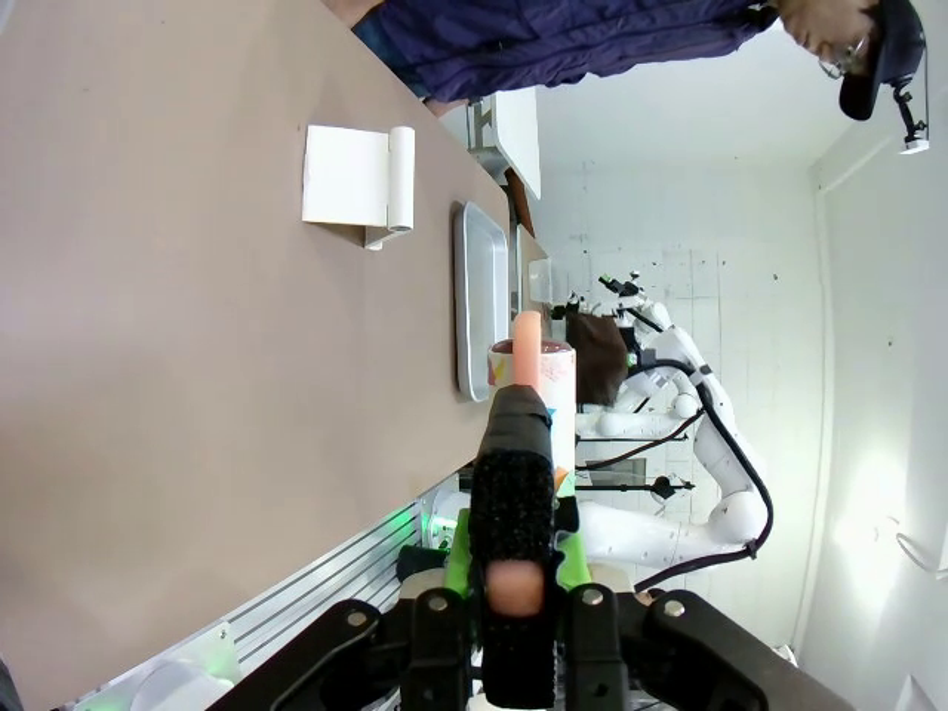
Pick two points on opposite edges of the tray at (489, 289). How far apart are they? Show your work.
Physical size ≈ 37.1 cm
Opposite edges: (479, 207), (485, 398)
Size in the image = √((485 − 479)² + (398 − 207)²) = 191 px
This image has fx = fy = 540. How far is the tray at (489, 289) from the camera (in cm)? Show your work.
Depth = focal length × physical size ÷ size in the image = 540 × 37.1 ÷ 191 = 104.9 cm
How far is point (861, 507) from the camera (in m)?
2.69
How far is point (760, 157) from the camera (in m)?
3.21
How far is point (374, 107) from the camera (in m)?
0.62
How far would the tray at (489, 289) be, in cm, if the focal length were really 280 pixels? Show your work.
Depth = focal length × physical size ÷ size in the image = 280 × 37.1 ÷ 191 = 54.4 cm
